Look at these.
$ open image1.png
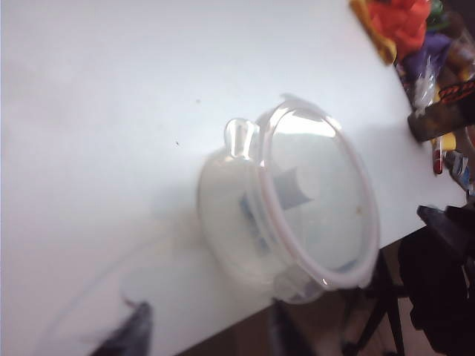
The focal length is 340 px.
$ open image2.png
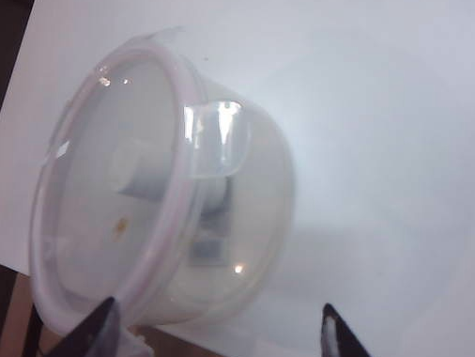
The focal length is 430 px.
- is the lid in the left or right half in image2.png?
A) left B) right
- A
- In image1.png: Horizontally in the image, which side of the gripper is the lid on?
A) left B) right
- B
